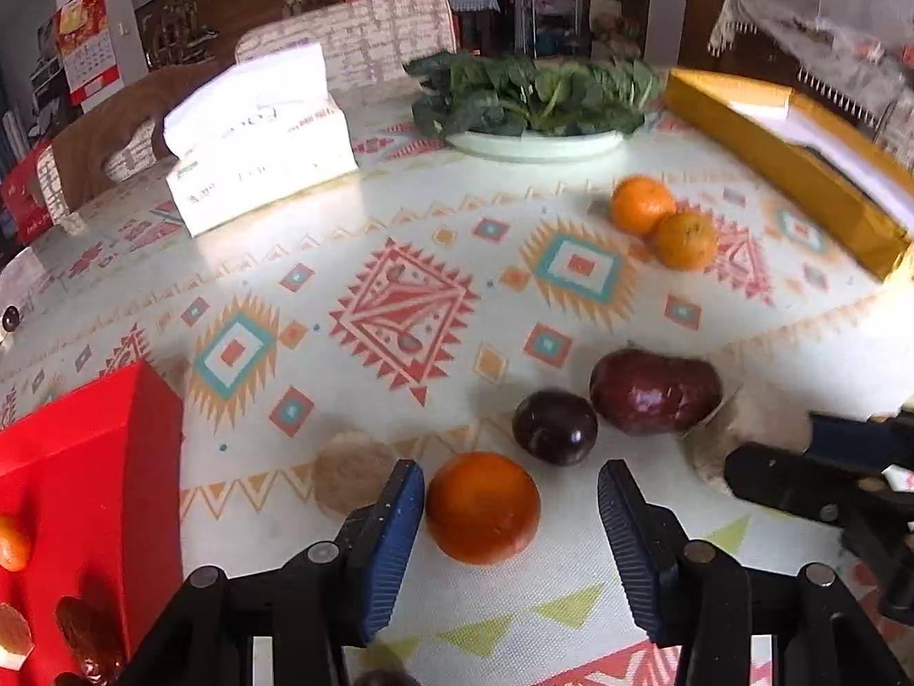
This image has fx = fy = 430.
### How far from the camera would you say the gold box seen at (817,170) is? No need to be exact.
Roughly 23 cm.

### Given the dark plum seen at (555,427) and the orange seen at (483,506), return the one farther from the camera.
The dark plum.

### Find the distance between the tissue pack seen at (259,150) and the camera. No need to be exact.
Roughly 23 cm.

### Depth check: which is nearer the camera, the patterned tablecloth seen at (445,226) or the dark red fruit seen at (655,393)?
The dark red fruit.

